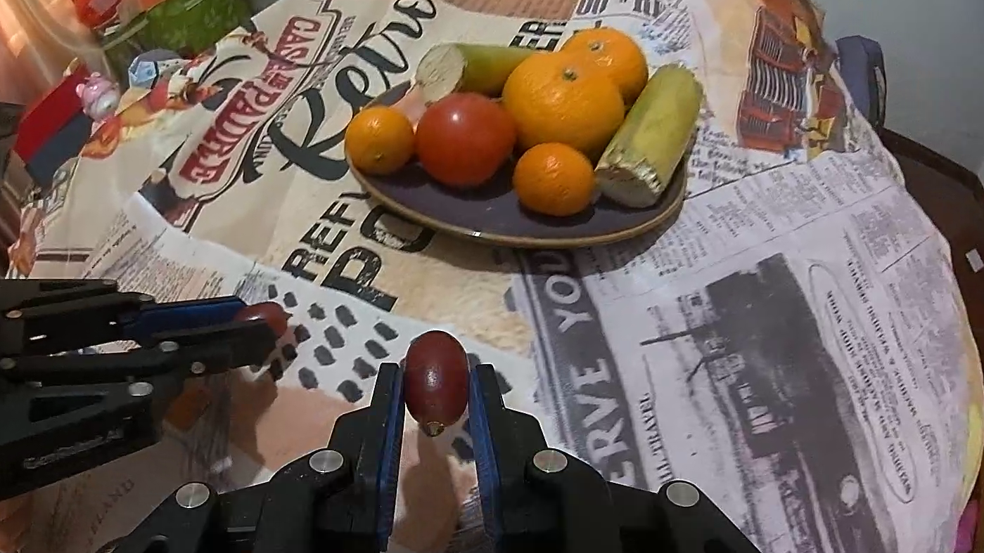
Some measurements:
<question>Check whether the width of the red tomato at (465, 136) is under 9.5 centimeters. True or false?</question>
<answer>True</answer>
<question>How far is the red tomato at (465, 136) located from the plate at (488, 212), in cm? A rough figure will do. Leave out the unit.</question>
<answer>4</answer>
